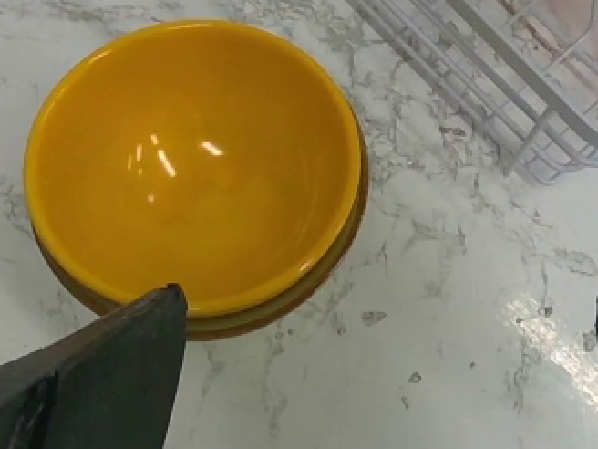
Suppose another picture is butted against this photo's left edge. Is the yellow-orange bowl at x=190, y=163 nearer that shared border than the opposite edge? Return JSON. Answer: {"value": "yes"}
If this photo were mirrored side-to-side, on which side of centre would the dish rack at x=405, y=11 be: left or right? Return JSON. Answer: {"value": "left"}
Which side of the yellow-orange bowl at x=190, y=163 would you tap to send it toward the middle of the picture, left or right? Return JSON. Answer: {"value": "left"}
